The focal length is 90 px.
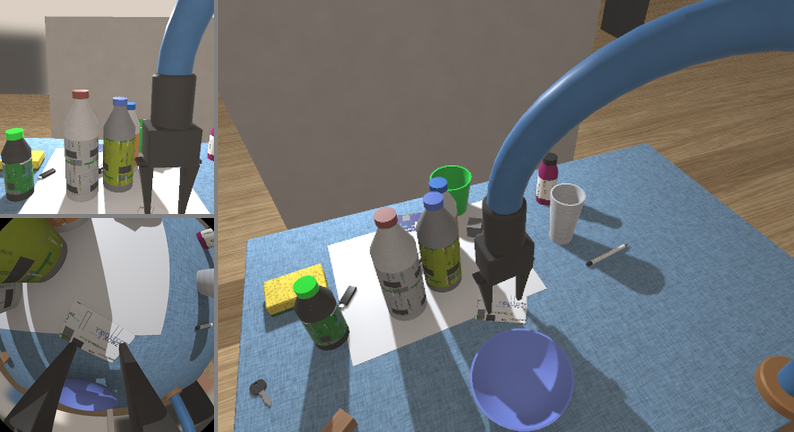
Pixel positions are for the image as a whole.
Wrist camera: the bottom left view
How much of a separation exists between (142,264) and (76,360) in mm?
156

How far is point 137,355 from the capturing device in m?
0.124

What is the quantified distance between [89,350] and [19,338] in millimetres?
142

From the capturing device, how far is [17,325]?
0.097 meters

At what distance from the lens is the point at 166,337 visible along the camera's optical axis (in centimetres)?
11.5

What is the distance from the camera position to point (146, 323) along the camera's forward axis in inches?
4.12

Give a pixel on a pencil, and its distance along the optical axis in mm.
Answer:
(203, 326), 105 mm

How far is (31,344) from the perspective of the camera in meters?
0.112

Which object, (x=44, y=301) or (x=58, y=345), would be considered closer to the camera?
(x=44, y=301)

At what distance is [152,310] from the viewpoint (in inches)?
3.87

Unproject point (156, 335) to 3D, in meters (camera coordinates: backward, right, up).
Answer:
(-0.113, 0.071, -0.015)

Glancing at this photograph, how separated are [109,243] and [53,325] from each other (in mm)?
119

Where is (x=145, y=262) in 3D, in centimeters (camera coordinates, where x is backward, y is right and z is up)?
(-7.7, 4.4, 7.1)

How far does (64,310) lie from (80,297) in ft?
0.080

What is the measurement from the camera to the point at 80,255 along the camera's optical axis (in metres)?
0.072

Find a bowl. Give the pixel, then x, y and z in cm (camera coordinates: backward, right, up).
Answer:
[86,397], at (-16.5, -5.0, -17.9)

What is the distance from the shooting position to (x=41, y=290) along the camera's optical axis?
0.273 feet

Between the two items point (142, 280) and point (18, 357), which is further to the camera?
point (18, 357)

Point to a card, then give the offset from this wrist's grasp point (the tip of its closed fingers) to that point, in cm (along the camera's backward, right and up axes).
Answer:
[94, 332], offset (-0.8, -0.4, 1.5)
